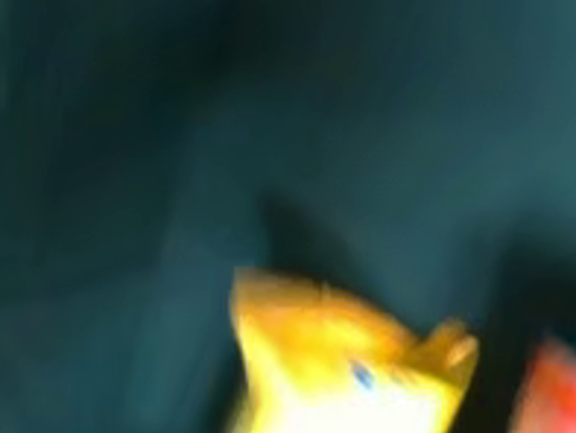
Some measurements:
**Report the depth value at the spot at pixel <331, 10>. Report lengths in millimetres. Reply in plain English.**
Measured from the camera, the spot at pixel <331, 10> is 245 millimetres away.

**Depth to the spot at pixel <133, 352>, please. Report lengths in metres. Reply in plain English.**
The spot at pixel <133, 352> appears at a camera distance of 0.27 metres.

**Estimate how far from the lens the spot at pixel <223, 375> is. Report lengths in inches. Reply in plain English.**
The range from the camera to the spot at pixel <223, 375> is 11 inches.

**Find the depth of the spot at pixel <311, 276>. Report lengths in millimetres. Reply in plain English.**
Measured from the camera, the spot at pixel <311, 276> is 254 millimetres away.

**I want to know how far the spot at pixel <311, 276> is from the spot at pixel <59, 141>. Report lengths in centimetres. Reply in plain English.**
In the real scene, the spot at pixel <311, 276> and the spot at pixel <59, 141> are separated by 7 centimetres, point to point.

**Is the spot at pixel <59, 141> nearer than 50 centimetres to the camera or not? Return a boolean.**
True

